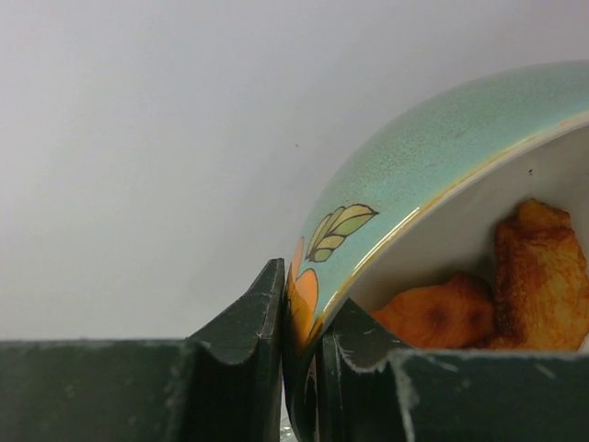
(1) The spot at pixel (426, 238) closer than the spot at pixel (308, 242)?
Solution: No
(2) What's the depth of the spot at pixel (154, 291) in this frame?
Solution: 36.3 centimetres or so.
(3) how far away is the spot at pixel (212, 217) from the camera in this shot
Solution: 32.5 centimetres, roughly.
(4) How much distance separates the camera from the spot at pixel (346, 217)?
Solution: Its depth is about 9.2 centimetres.
(5) Less than 36 centimetres between the lens and the spot at pixel (86, 20)?
Solution: Yes
(6) Find the distance between the spot at pixel (86, 20) and the spot at pixel (154, 291).
Solution: My estimate is 22.7 centimetres.
(7) How far off is the spot at pixel (156, 109) from whoever took this picture?
Solution: 26.0 centimetres, roughly.
